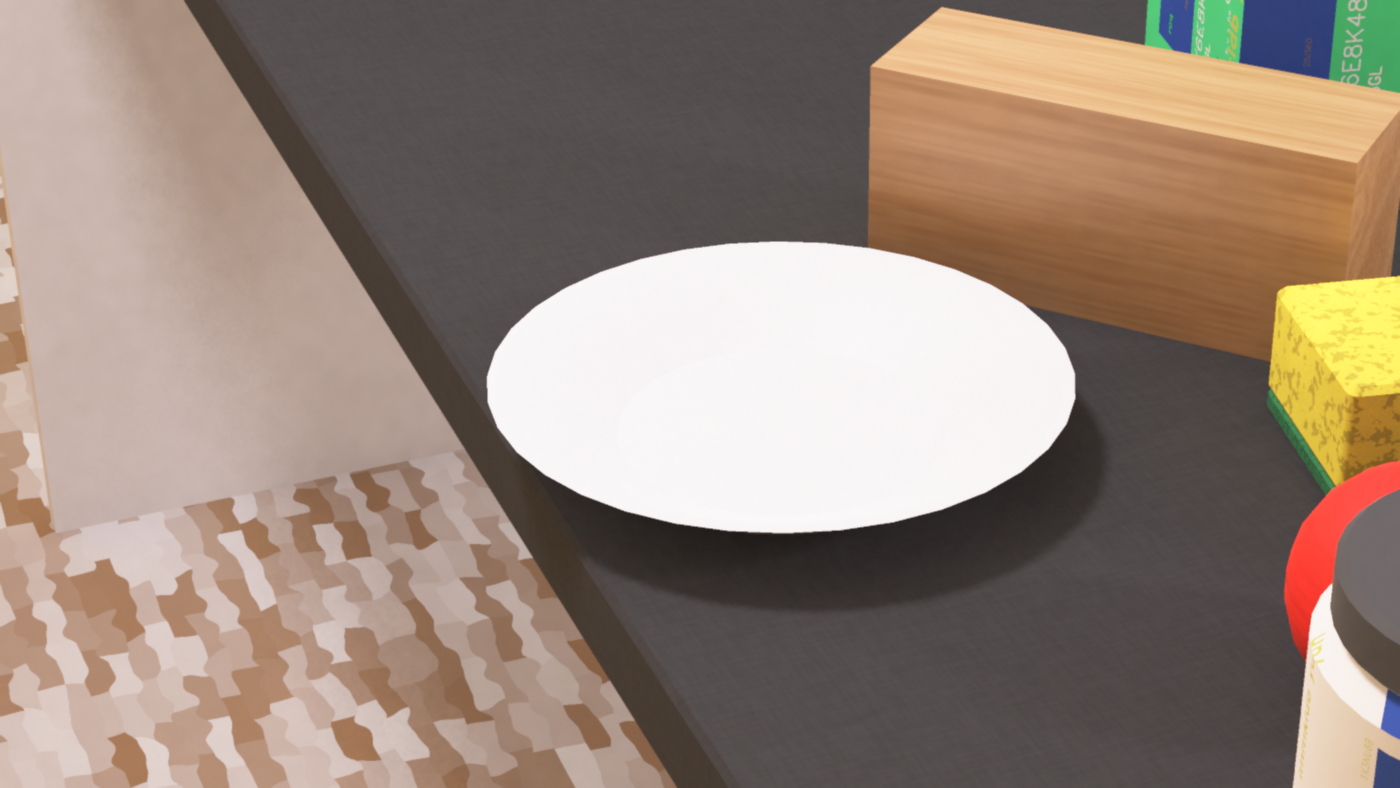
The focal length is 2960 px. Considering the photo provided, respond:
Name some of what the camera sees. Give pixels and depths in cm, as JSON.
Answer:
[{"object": "block", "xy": [1128, 176], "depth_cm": 89.8}]

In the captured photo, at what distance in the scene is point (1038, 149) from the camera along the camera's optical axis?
0.909 m

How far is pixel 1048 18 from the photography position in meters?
1.139

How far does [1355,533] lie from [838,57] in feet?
1.759

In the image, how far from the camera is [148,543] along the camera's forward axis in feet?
6.843

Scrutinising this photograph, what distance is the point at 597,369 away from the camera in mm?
884

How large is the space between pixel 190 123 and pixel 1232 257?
1.216 metres

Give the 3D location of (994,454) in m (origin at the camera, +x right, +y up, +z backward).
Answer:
(0.082, -0.017, -0.830)

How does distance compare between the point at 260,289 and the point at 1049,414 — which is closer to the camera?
the point at 1049,414

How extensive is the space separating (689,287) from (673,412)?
5.7 centimetres

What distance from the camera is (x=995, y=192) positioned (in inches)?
36.35

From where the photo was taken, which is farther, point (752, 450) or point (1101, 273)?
point (1101, 273)

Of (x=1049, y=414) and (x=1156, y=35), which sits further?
(x=1156, y=35)

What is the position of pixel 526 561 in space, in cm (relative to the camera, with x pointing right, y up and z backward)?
(-12.0, -11.6, -205.9)

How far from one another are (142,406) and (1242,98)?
1.306m

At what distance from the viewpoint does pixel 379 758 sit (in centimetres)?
186.4

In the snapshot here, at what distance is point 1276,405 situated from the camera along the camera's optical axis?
2.854ft

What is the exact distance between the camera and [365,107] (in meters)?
1.075
